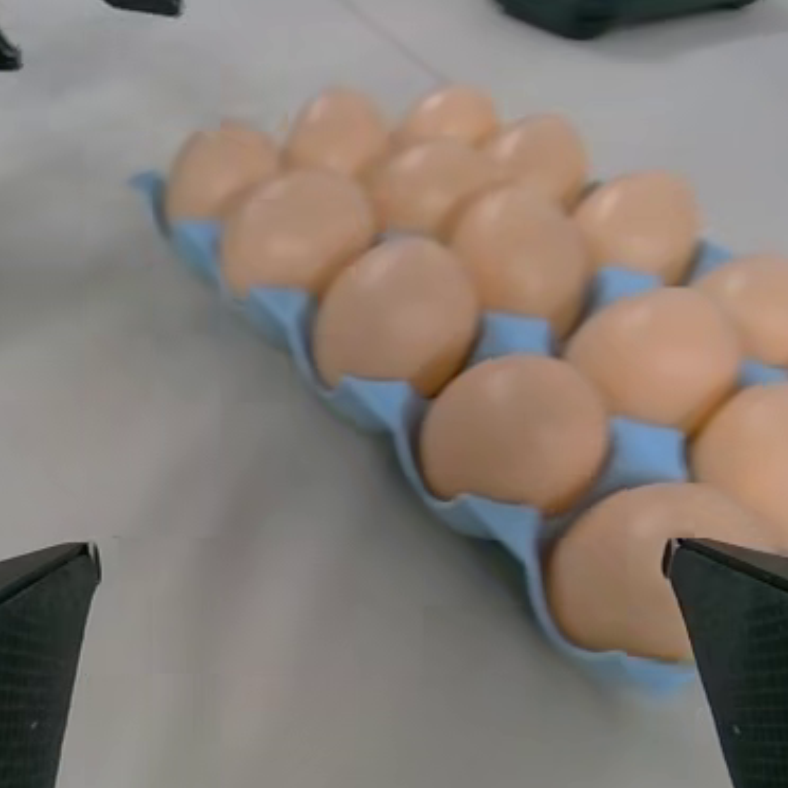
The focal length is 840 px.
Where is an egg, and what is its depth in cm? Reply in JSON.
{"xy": [513, 431], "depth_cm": 19.0}
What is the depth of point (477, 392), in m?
0.196
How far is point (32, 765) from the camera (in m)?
0.081
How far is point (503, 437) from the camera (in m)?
0.190
